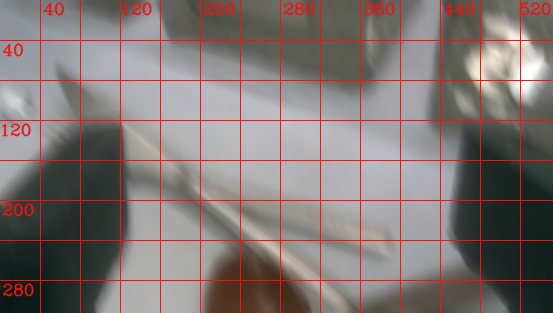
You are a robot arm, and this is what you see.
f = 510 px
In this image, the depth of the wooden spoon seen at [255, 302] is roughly 8.1 inches.
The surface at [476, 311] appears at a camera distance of 8.5 inches.
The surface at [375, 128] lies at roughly 11.1 inches from the camera.
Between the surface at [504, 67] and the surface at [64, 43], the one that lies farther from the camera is the surface at [64, 43].
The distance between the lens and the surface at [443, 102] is 10.3 inches.
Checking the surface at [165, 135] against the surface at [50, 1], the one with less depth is the surface at [165, 135].
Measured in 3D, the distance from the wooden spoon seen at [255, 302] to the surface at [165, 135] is 4.9 inches.
